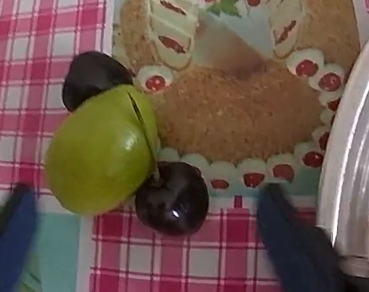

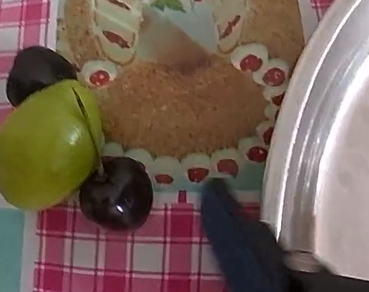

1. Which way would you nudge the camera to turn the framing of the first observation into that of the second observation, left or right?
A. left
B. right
B.
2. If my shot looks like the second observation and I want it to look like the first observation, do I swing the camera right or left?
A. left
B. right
A.
